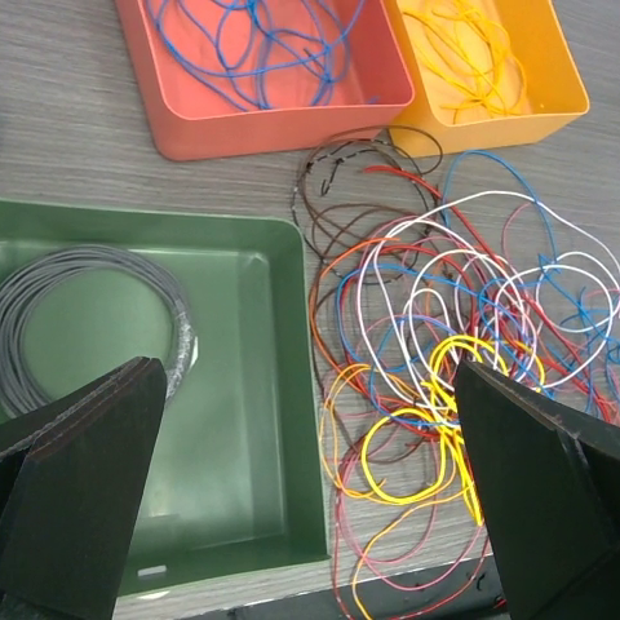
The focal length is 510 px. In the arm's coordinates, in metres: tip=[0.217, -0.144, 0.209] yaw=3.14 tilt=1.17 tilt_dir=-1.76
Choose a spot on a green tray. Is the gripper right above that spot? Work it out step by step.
Green tray: at (231, 504)
Going straight down, the gripper lands at: (189, 412)
Gap right in the image ≈ 0.030 m
Gap up in the image ≈ -0.056 m
Image right, in the arm's axes = (cos(yaw), sin(yaw)) = (cos(3.14), sin(3.14)) = (-1.000, 0.002)
Image up, in the arm's axes = (-sin(yaw), cos(yaw)) = (-0.002, -1.000)
Move = gap right × image right + gap up × image up = 0.030 × (-1.000, 0.002) + (-0.056) × (-0.002, -1.000) = (-0.030, 0.056) m
New position = tip + move = (0.217, -0.144) + (-0.030, 0.056) = (0.187, -0.088) m
Length of the move = √((-0.030)² + 0.056²) = 0.064 m
Lined up (within 0.02 m)? 0.064 ≥ 0.02, so no
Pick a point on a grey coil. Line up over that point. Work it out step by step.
Grey coil: at (4, 319)
Going straight down, the gripper lands at: (189, 412)
Gap right in the image ≈ -0.106 m
Gap up in the image ≈ 0.048 m
Image right, in the arm's axes = (cos(yaw), sin(yaw)) = (cos(3.14), sin(3.14)) = (-1.000, 0.002)
Image up, in the arm's axes = (-sin(yaw), cos(yaw)) = (-0.002, -1.000)
Move = gap right × image right + gap up × image up = -0.106 × (-1.000, 0.002) + 0.048 × (-0.002, -1.000) = (0.106, -0.048) m
New position = tip + move = (0.217, -0.144) + (0.106, -0.048) = (0.323, -0.192) m
Length of the move = √(0.106² + (-0.048)²) = 0.116 m
Lined up to begin with (within 0.02 m)? 0.116 ≥ 0.02, so no
